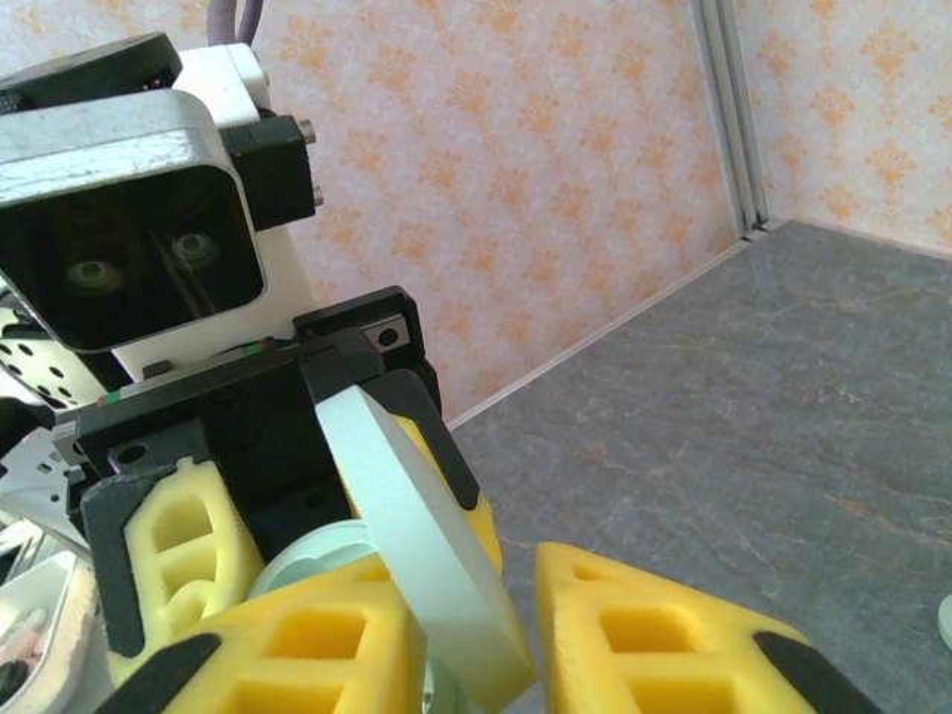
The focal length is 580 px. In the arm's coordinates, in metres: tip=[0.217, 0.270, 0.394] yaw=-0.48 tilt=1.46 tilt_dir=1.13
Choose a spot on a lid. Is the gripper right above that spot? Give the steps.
Lid: at (424, 551)
Going straight down, the gripper lands at: (484, 570)
Offset right in the image ~ 0.002 m
Offset up in the image ~ -0.012 m (measured in the arm's xy plane; from this camera angle, the point appears above the landing spot)
Image right, in the arm's axes = (cos(yaw), sin(yaw)) = (cos(-0.48), sin(-0.48)) = (0.887, -0.462)
Image up, in the arm's axes = (-sin(yaw), cos(yaw)) = (0.462, 0.887)
Move = offset right * image right + offset up * image up = 0.002 * (0.887, -0.462) + (-0.012) * (0.462, 0.887) = (-0.004, -0.012) m
Goal = tip + move = (0.217, 0.270) + (-0.004, -0.012) = (0.213, 0.258) m
Distance to move = sqrt((-0.004)**2 + (-0.012)**2) = 0.013 m
Lined up (within 0.02 m)? 0.013 < 0.02, so yes
